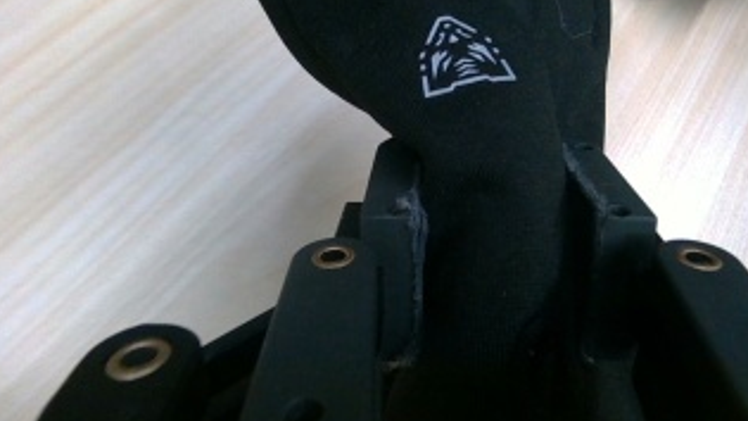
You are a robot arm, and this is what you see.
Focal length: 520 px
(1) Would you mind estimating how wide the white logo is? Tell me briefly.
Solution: Roughly 0.012 m.
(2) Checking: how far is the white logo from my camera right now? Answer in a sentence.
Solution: The camera is 0.089 m from the white logo.
